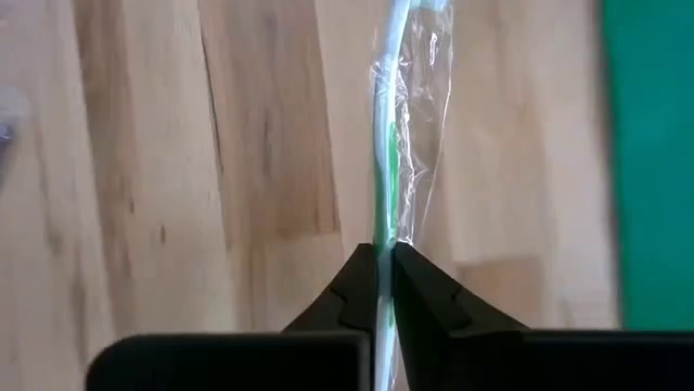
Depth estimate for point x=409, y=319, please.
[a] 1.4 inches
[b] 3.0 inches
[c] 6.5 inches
b
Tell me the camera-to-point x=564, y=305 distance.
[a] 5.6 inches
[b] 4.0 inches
a
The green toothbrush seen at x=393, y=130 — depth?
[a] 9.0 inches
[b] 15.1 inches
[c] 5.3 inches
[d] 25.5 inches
c
